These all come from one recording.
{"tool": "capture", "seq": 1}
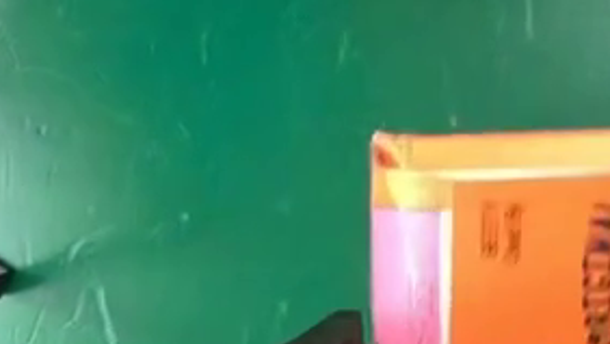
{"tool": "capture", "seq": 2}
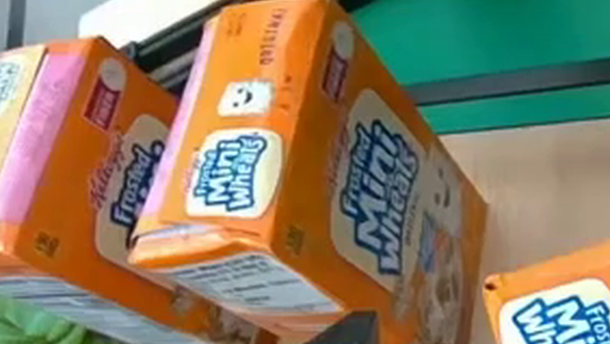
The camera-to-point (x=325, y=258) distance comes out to 0.173 meters.
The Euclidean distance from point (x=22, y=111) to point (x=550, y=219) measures 0.175 meters.
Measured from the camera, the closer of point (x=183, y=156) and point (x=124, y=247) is point (x=183, y=156).
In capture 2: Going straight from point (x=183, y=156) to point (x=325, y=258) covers 0.041 meters.
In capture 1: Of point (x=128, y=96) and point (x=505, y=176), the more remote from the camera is point (x=128, y=96).
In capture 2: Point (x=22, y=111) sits 0.220 meters from the camera.
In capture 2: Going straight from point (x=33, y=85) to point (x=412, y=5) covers 0.379 meters.
